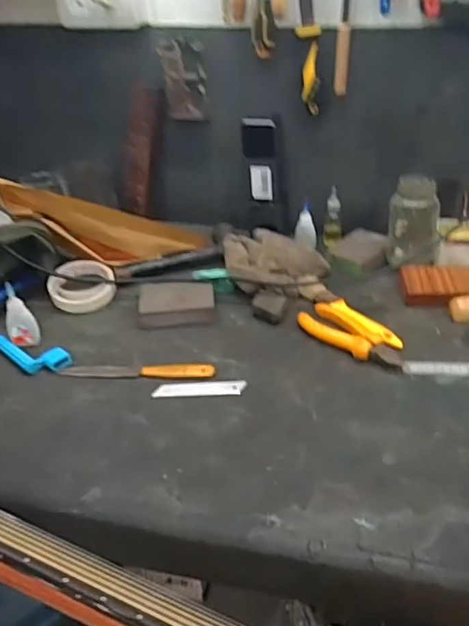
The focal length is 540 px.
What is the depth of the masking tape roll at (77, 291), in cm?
77.6
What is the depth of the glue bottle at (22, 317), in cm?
67.4
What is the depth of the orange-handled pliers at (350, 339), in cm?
69.6
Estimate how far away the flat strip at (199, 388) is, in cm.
62.3
